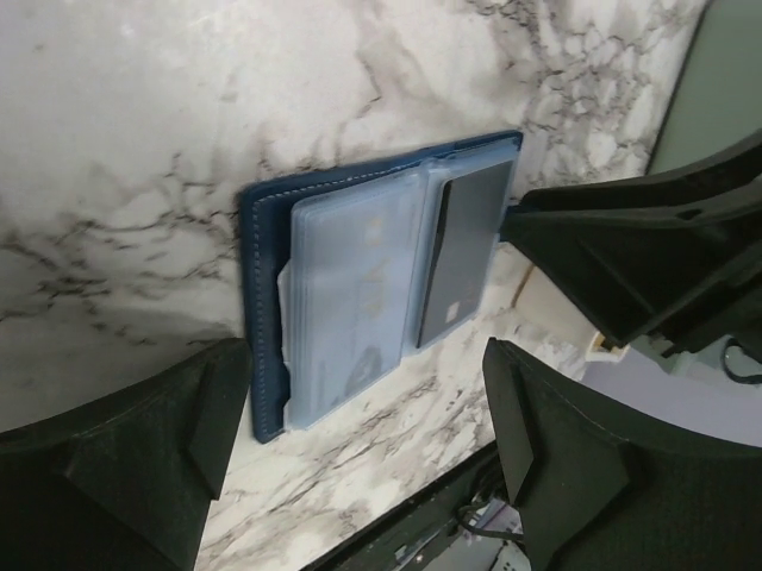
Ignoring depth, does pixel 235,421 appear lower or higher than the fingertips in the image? In the image, pixel 235,421 appears lower than the fingertips.
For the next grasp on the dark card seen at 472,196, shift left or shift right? I'd say right.
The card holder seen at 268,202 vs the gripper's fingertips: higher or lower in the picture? The card holder seen at 268,202 is higher in the picture.
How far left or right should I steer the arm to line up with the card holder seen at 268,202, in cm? 2.7 centimeters to the left or so.
